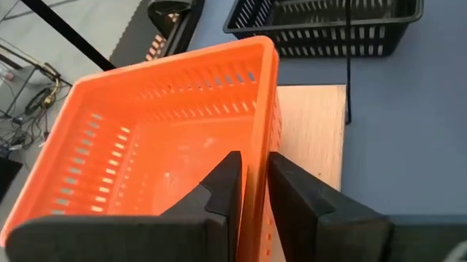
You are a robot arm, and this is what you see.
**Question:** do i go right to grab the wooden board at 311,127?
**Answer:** yes

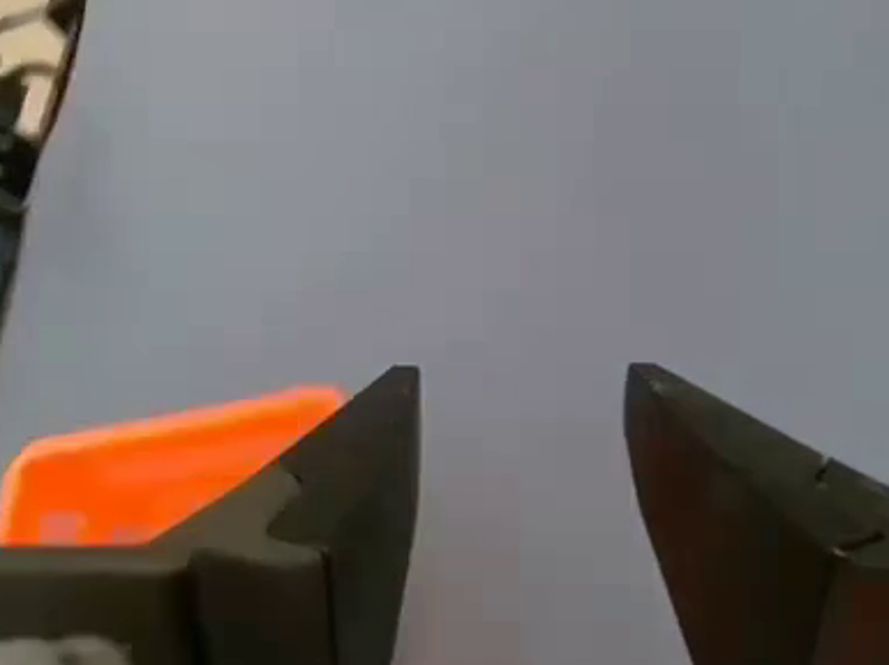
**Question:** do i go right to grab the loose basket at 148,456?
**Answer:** no

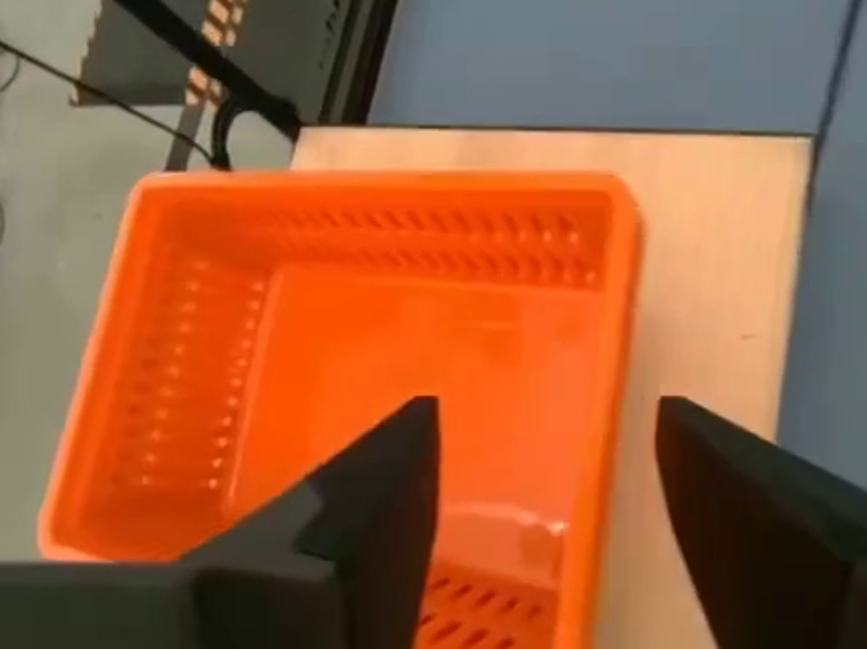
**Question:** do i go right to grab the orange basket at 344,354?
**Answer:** no

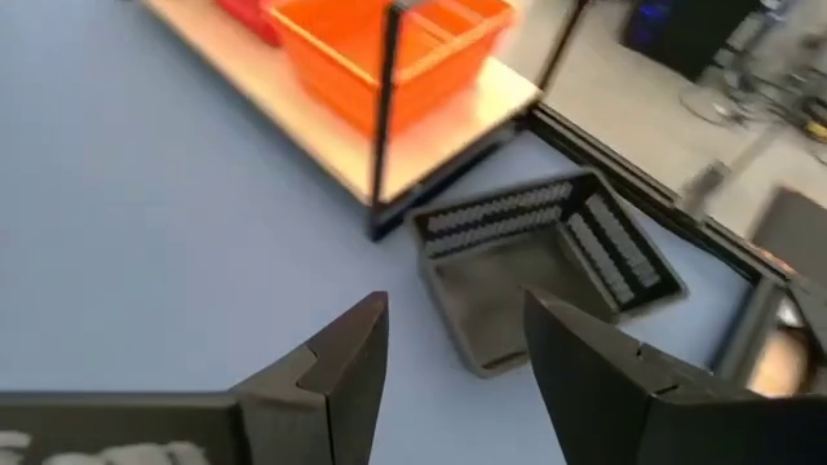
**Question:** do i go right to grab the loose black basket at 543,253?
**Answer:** yes

